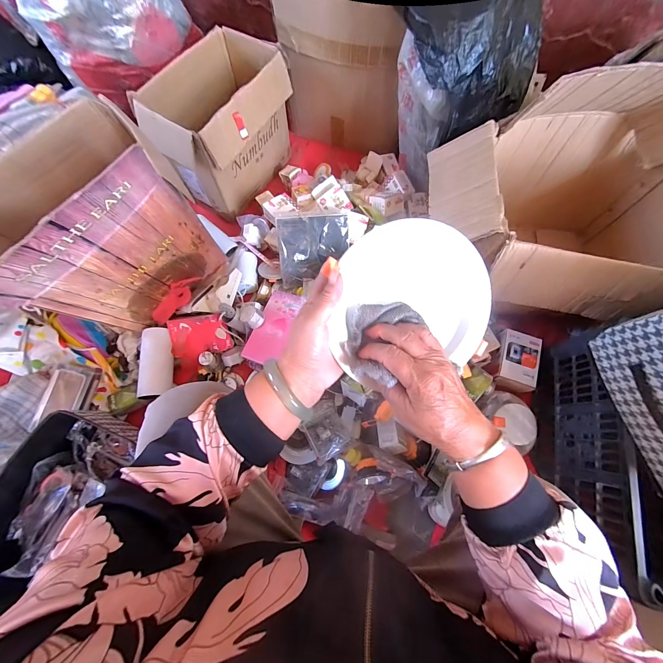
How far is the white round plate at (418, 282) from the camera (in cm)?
31.7
